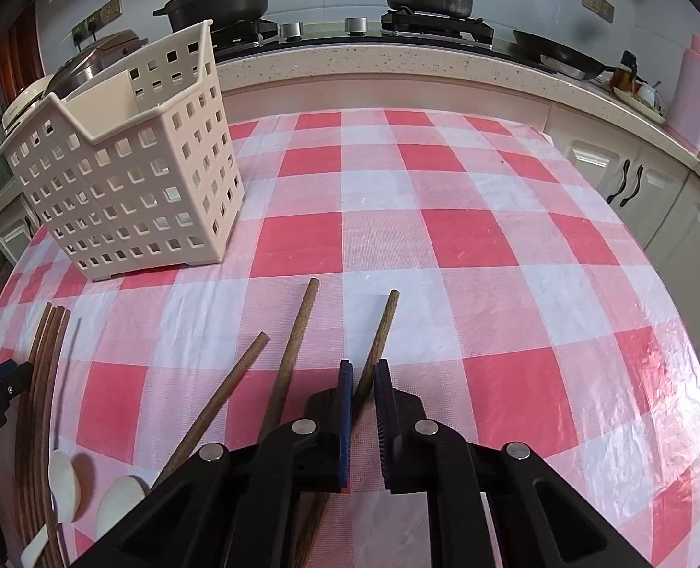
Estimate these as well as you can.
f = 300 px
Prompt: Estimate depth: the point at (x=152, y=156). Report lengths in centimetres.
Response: ~11.2 centimetres

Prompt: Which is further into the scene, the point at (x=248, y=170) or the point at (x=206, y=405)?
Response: The point at (x=248, y=170)

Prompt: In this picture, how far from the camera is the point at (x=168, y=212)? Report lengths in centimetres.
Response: ~14.1 centimetres

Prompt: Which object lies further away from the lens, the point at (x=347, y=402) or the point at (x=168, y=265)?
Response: The point at (x=168, y=265)

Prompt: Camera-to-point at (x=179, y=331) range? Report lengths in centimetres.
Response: ~14.9 centimetres

